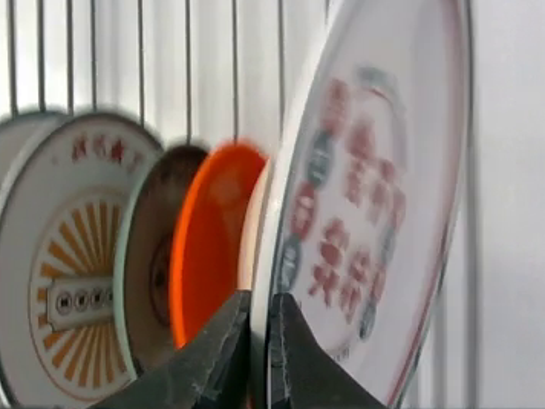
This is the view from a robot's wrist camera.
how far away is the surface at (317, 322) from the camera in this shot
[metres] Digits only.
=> 0.18
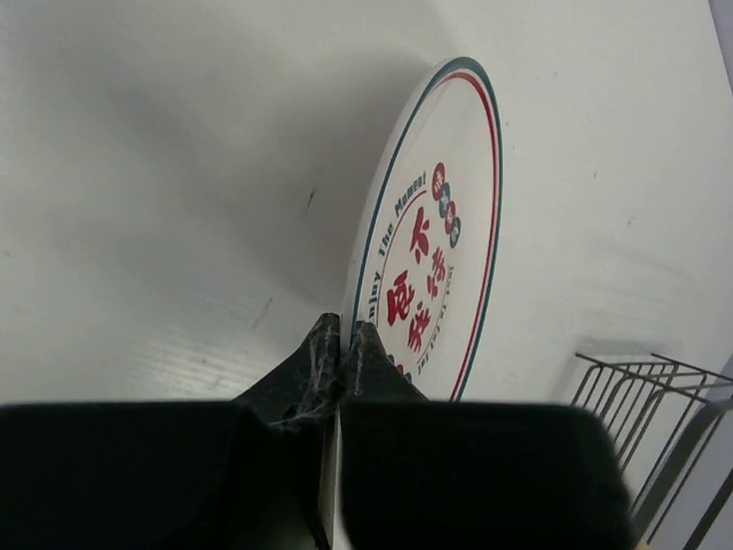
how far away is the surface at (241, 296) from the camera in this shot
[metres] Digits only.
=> 0.20
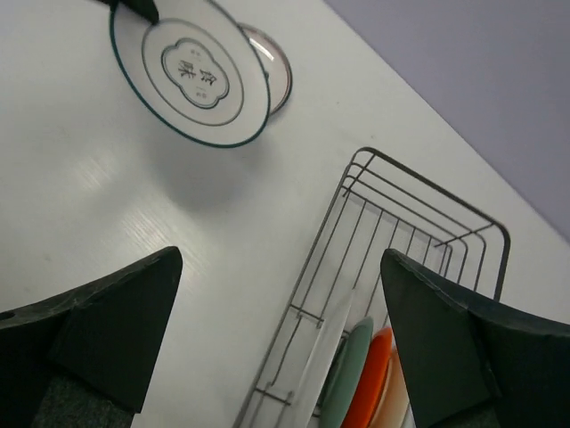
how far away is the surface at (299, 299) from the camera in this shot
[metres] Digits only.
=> 0.49
